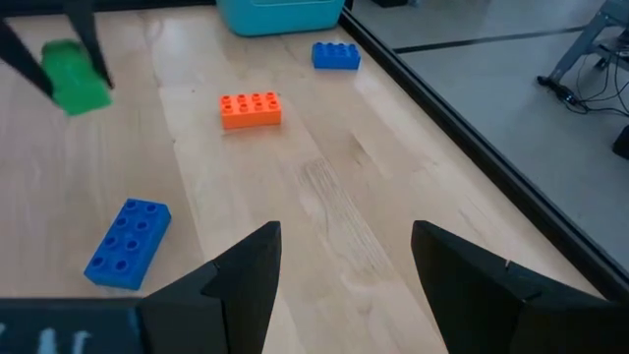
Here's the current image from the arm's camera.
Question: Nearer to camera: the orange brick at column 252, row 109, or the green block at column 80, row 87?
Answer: green block

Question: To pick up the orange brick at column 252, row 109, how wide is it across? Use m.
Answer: 0.036

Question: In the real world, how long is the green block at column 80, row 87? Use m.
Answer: 0.050

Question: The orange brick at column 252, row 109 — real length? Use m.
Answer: 0.060

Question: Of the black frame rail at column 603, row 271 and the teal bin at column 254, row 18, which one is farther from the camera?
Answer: teal bin

